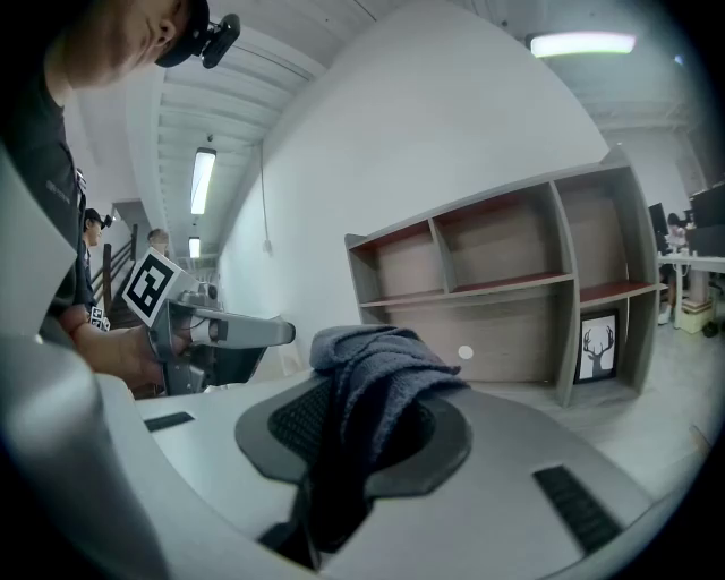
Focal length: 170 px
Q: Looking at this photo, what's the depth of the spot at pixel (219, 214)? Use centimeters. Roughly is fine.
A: 251 centimeters
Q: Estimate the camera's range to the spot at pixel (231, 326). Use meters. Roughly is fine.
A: 0.13 meters
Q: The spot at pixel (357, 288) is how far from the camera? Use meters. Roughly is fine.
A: 0.62 meters
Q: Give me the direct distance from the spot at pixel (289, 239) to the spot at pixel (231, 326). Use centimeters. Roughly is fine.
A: 115 centimeters
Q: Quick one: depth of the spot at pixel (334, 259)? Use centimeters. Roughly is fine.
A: 88 centimeters
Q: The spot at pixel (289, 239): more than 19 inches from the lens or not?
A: Yes
